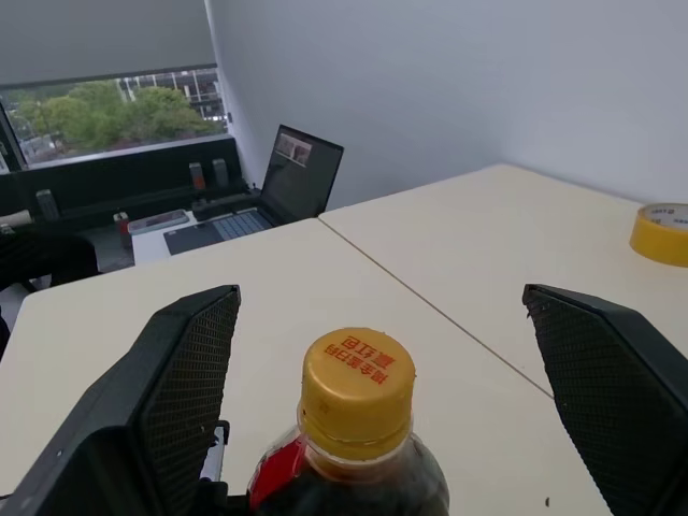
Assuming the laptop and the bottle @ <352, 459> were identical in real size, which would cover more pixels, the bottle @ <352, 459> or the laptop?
the bottle

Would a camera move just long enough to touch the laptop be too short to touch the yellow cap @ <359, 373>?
no

